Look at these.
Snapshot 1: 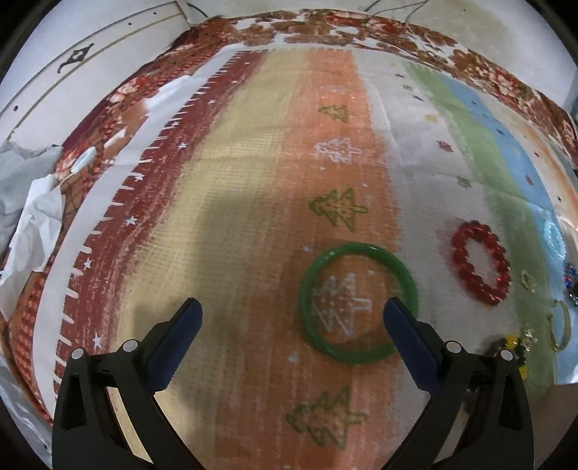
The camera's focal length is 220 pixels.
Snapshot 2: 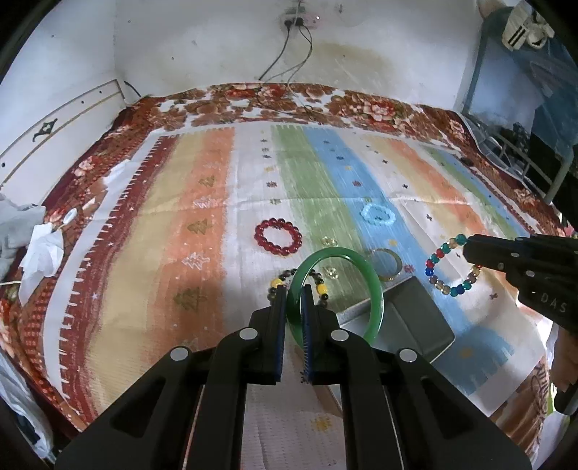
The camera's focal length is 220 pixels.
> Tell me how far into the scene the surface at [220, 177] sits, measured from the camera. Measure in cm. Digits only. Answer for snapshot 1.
17.7
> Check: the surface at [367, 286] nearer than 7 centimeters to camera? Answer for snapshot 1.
no
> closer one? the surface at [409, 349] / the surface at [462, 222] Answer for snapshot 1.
surface at [409, 349]
